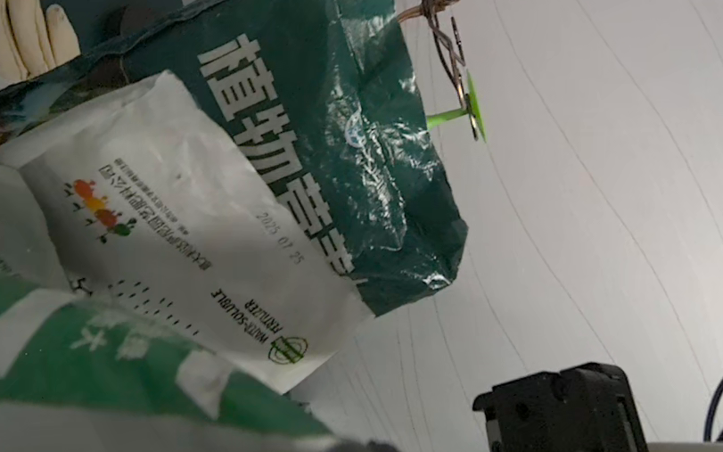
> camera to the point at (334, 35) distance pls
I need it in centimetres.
27.6
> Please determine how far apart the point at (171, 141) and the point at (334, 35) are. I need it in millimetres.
105
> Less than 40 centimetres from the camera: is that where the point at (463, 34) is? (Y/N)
N
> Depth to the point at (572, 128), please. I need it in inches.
28.9
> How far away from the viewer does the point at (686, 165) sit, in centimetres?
71.3
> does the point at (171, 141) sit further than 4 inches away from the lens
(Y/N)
Y
